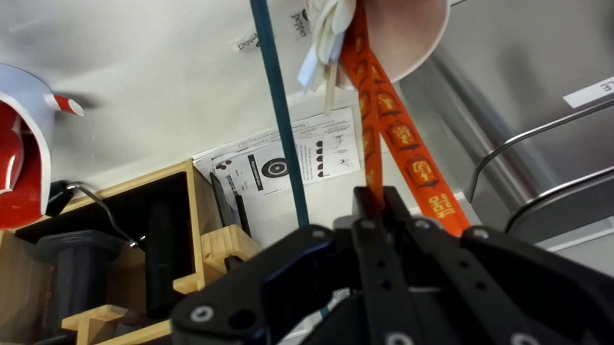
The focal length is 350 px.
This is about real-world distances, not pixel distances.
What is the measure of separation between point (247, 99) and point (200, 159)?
0.333ft

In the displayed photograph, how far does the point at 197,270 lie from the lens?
13.88 inches

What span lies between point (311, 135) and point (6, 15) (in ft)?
0.987

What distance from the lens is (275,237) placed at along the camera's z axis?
0.496m

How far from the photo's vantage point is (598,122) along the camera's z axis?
250mm

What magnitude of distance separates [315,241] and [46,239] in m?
0.446

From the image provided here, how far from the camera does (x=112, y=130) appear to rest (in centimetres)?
36.5

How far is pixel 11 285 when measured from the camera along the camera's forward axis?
414mm

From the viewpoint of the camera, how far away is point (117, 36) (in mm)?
288

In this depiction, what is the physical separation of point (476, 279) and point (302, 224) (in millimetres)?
179

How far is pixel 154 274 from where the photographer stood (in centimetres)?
39.7

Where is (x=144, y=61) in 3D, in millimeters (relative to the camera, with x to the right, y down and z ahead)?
(-146, -100, 312)

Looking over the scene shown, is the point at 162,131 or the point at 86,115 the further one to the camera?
the point at 162,131

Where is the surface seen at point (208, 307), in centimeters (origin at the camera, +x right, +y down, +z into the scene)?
(-2.5, 3.3, 8.6)

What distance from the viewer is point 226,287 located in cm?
9.3

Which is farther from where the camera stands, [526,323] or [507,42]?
[507,42]

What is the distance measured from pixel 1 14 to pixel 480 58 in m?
0.378

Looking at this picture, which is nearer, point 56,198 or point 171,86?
point 171,86

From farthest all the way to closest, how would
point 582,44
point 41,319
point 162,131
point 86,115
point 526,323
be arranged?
point 41,319
point 162,131
point 86,115
point 582,44
point 526,323

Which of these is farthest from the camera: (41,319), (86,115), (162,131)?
(41,319)

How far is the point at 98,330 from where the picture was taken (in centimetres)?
35.1

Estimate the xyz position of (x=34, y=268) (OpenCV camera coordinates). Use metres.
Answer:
(-0.351, 0.120, 0.449)

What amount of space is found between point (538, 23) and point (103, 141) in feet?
1.428
